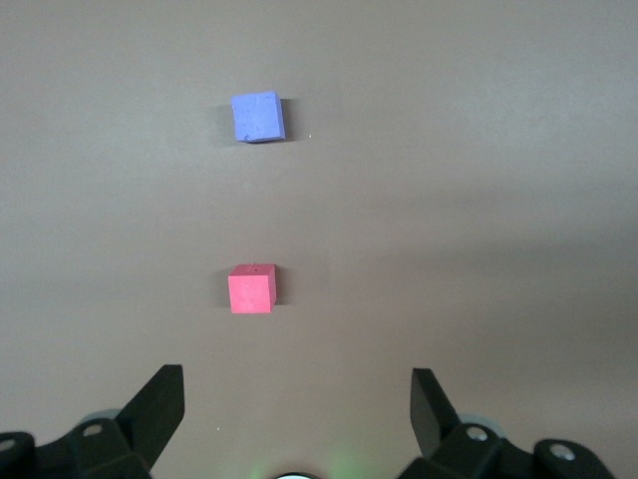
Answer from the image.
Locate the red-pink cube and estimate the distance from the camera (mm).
(250,288), 570 mm
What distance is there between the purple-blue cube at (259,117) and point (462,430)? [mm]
481
